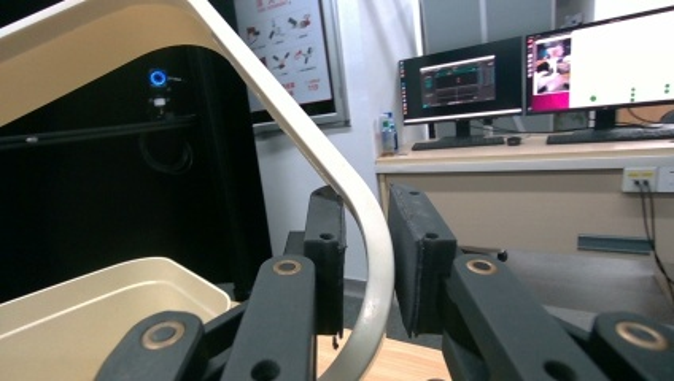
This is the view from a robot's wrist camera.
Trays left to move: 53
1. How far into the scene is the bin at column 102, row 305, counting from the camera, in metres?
0.29
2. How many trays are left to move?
53 trays
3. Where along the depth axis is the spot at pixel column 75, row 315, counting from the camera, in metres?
0.28
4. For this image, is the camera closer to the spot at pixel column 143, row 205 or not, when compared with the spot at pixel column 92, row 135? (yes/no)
No.
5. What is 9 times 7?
63
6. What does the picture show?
A dark two-jawed gripper is at the curved rim of a cream tray-like container, with another one below and computer monitors on a desk behind.
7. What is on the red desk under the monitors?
The desk isn't red; its top is light wood.
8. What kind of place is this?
An office or lab room.
